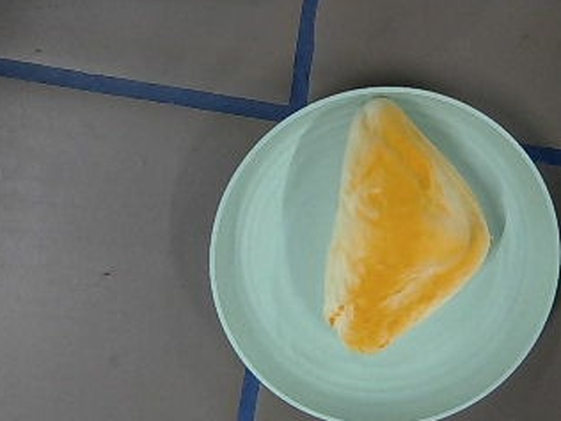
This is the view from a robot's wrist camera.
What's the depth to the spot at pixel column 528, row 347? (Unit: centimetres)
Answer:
47.4cm
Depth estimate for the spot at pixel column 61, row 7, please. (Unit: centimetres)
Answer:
46.3cm
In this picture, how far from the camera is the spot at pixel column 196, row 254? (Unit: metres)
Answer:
0.490m
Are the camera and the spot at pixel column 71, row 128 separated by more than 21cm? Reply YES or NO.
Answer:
YES
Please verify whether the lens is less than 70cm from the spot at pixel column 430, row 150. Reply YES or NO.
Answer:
YES
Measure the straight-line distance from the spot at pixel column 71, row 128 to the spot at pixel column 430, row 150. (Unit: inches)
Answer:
8.0in
